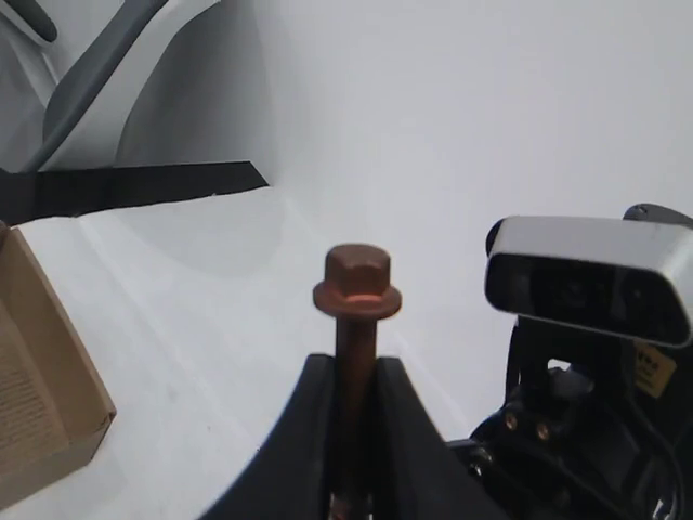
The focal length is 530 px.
Q1. What depth would a depth sensor at the camera report for point (546, 438)? (in millimetres) Roughly is fine. Leave out the unit.
A1. 172

Q2. Which of the copper bolt at (356, 290) or point (577, 462) is the shorter distance from the camera?
A2. copper bolt at (356, 290)

Q3. I need to know: is point (298, 141) over 1000 millimetres from the camera?
A3. Nope.

Q4. Looking at this photo, what's the depth of point (246, 400)? (in millimetres) Roughly is fine. Leave out the unit.
A4. 431

Q5. The copper bolt at (356, 290) is how far from point (546, 438)? (in millimetres) Roughly is fine. Leave out the unit.
A5. 106

Q6. So how far away from us is point (469, 224) in this picture? (in millimetres) Roughly is fine. Leave out the unit.
A6. 516

